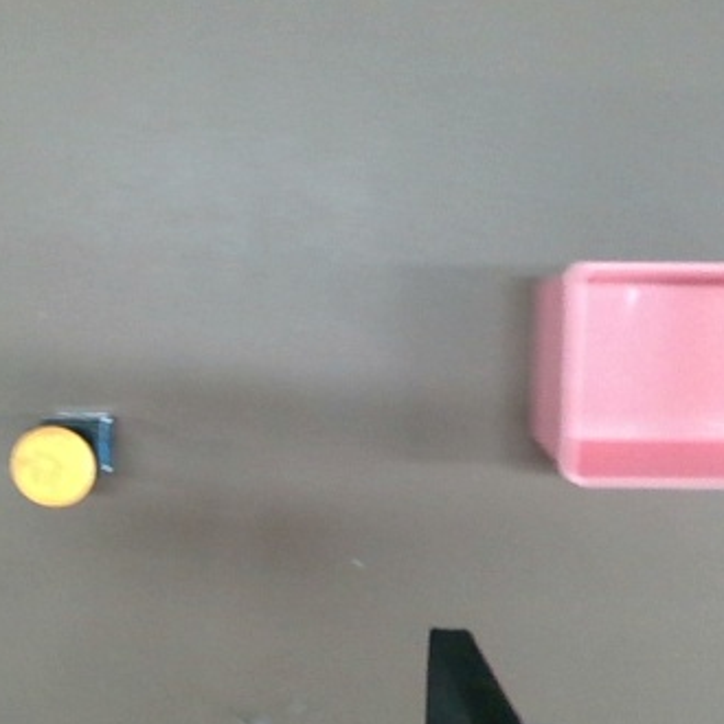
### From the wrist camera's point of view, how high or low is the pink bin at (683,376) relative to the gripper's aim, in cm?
0.3 cm up

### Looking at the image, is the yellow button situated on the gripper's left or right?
left

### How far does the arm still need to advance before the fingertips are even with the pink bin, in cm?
31.5 cm

